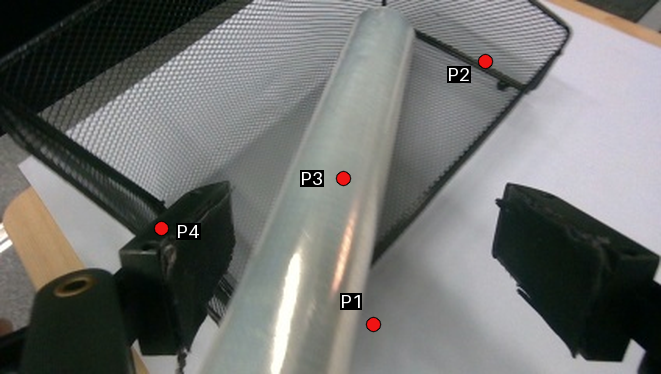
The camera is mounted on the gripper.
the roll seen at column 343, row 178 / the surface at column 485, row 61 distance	0.223 m
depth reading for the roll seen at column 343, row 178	0.172 m
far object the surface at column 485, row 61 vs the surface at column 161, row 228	the surface at column 485, row 61
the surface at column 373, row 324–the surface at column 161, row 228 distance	0.203 m
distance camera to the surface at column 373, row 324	0.239 m
